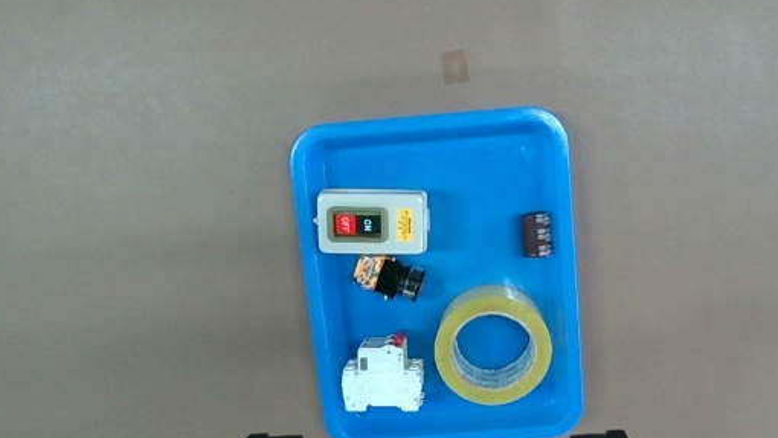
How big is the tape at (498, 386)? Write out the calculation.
True size ≈ 11.6 cm
Opposite edges: (493, 286), (493, 405)
Size in the image = 405 − 286 = 119 px
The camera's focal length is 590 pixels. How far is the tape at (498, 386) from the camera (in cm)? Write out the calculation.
Distance = focal length × true size / size in the image = 590 × 11.6 / 119 = 57.5 cm
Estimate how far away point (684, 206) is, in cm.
59.4
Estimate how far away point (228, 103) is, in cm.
57.8
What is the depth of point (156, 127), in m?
0.58
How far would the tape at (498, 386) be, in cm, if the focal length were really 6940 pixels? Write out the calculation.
Distance = focal length × true size / size in the image = 6940 × 11.6 / 119 = 676.5 cm
